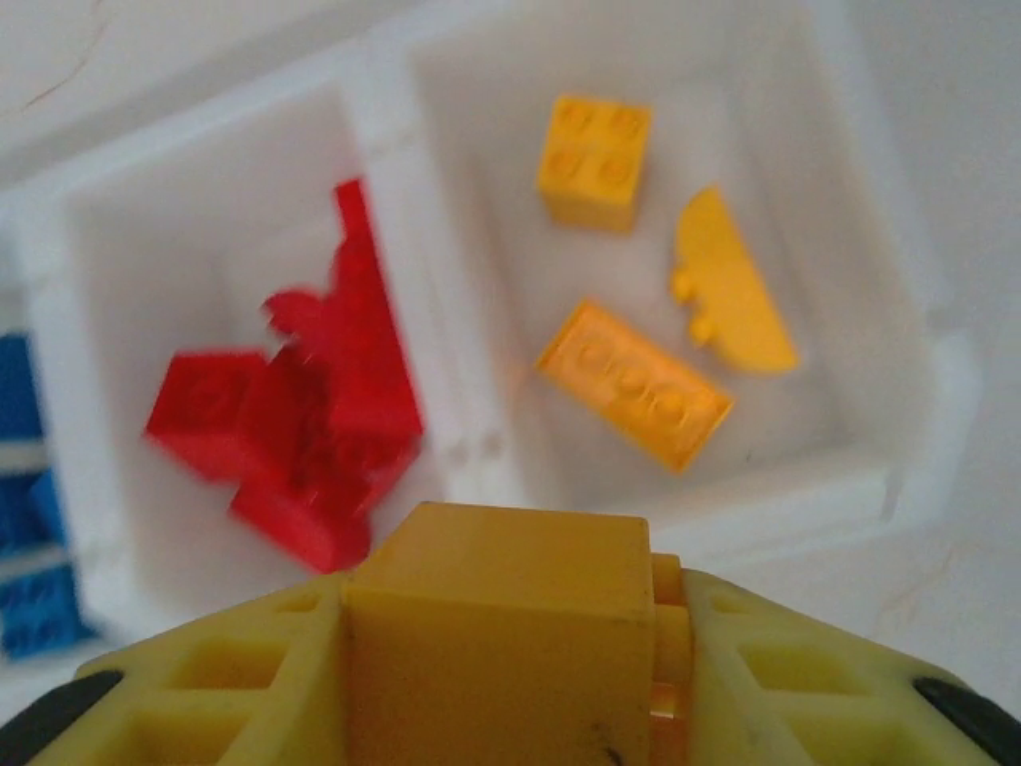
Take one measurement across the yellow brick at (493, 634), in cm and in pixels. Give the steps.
True size: about 3.7 cm
Edge pixels: (346, 634), (654, 634)
Size in pixels = 654 - 346 = 308 px
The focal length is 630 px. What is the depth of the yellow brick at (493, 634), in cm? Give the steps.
Depth = focal length * true size / size in pixels = 630 * 3.7 / 308 = 7.6 cm
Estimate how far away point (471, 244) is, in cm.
17.6
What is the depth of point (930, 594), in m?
0.209
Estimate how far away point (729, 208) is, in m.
0.226
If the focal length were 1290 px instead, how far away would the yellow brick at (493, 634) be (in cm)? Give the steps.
Depth = focal length * true size / size in pixels = 1290 * 3.7 / 308 = 15.5 cm
